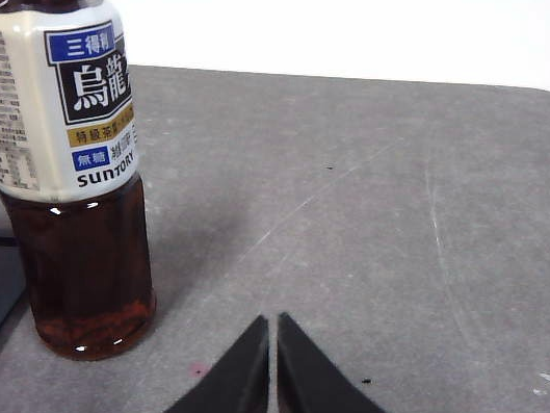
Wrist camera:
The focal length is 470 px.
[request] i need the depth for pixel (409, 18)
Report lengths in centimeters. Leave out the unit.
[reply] 63.1
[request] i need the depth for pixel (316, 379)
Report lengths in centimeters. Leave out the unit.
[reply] 8.6
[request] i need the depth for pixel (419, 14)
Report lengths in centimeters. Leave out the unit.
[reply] 62.8
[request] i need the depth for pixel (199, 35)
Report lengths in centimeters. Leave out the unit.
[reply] 64.6
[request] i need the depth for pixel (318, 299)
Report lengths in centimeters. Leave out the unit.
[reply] 29.7
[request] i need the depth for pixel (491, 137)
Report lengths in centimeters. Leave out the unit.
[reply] 53.2
